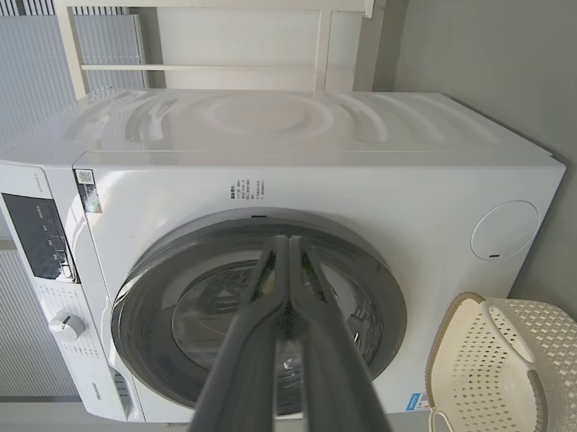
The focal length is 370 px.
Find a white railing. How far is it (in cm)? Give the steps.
Pixel: (325, 4)
Endpoints: (54, 9), (373, 0)
Apparent size = sqrt((373 - 54)^2 + (9 - 0)^2) = 319 px
True size ≈ 90.0 cm
Depth = focal length * true size / apparent size = 370 * 90.0 / 319 = 104.4 cm
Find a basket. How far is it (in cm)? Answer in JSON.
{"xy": [536, 398], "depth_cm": 38.1}
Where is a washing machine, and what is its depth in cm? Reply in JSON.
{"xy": [154, 181], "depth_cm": 45.6}
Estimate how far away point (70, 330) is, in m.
0.573
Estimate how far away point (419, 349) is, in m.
0.651
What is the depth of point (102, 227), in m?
0.489
